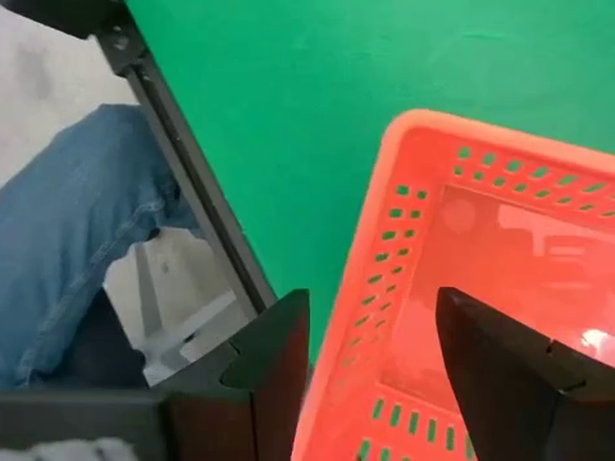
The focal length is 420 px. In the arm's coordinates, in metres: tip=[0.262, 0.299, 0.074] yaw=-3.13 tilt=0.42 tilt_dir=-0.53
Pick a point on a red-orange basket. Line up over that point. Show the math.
Red-orange basket: pixel (582, 236)
Spot straight below the gripper: (418, 257)
Offset right in the picture ≈ 0.060 m
Offset up in the picture ≈ 0.010 m
Picture right, in the arm's axes = (cos(yaw), sin(yaw)) = (cos(-3.13), sin(-3.13)) = (-1.000, -0.012)
Picture up, in the arm's axes = (-sin(yaw), cos(yaw)) = (0.012, -1.000)
Move = offset right × picture right + offset up × picture up = 0.060 × (-1.000, -0.012) + 0.010 × (0.012, -1.000) = (-0.060, -0.011) m
Target = tip + move = (0.262, 0.299) + (-0.060, -0.011) = (0.202, 0.288) m
Distance to move = √((-0.060)² + (-0.011)²) = 0.061 m
Lined up to begin with (within 0.02 m)? 0.061 ≥ 0.02, so no
